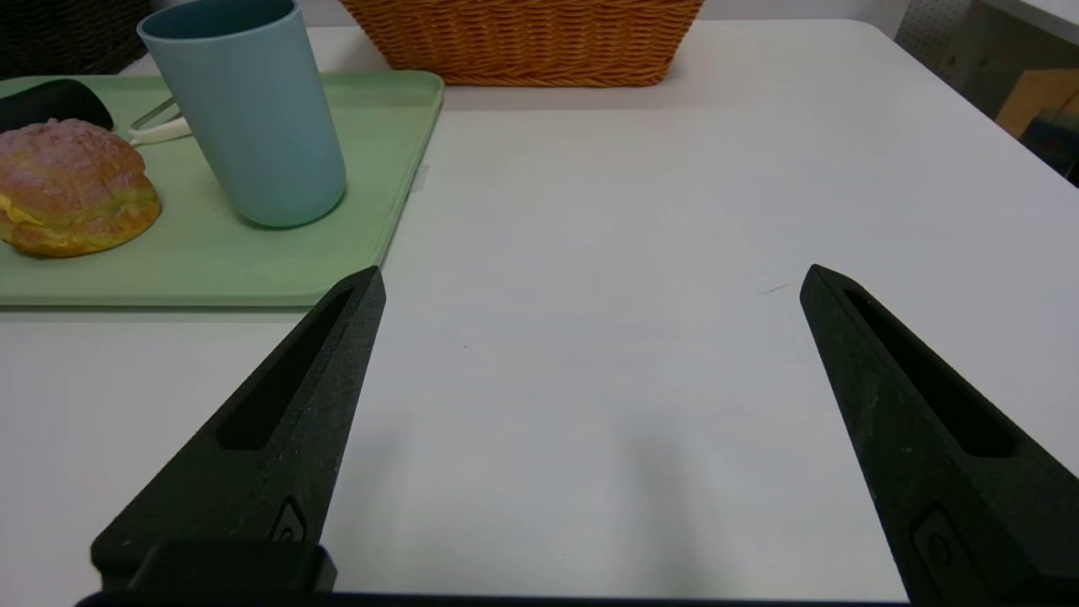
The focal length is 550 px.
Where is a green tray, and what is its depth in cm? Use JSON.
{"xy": [207, 260], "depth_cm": 29.1}
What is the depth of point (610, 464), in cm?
20.3
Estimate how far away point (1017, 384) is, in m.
0.223
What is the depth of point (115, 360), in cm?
24.5
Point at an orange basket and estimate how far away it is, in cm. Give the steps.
Position in the image: (503, 43)
Edge pixels: (373, 43), (679, 43)
Size in the image = 679 - 373 = 306 px
Actual size ≈ 23.4 cm
Distance = focal length * actual size / size in the image = 550 * 23.4 / 306 = 42.1 cm
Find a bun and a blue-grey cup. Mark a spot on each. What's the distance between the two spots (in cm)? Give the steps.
Bun: pixel (80, 205), depth ≈ 27.7 cm
Blue-grey cup: pixel (230, 47), depth ≈ 23.3 cm
Gap in the image plane ≈ 11.9 cm
Depth gap = 27.7 - 23.3 = 4.4 cm
Distance = sqrt(gap in the image plane^2 + depth gap^2) = sqrt(11.9^2 + 4.4^2) = 12.7 cm
